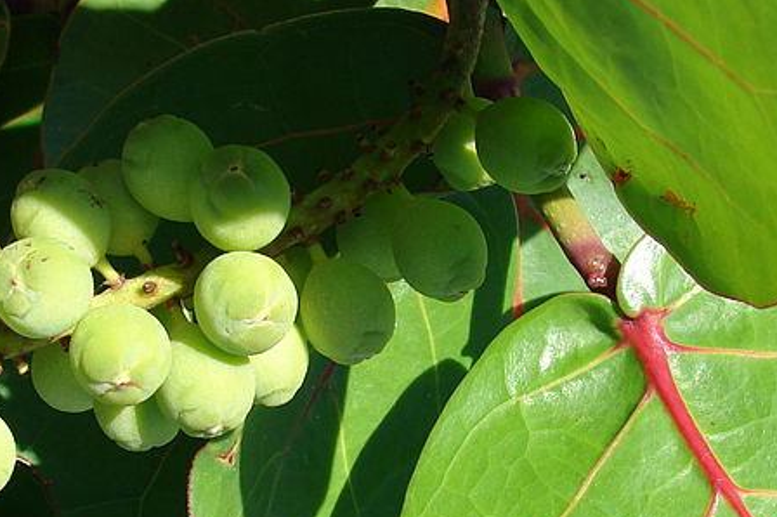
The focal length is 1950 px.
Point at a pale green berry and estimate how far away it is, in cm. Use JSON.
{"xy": [347, 311], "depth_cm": 30.7}
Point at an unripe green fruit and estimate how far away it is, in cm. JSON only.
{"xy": [207, 386], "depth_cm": 29.8}
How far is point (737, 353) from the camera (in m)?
0.346
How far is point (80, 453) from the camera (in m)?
0.402
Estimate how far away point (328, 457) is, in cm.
36.7
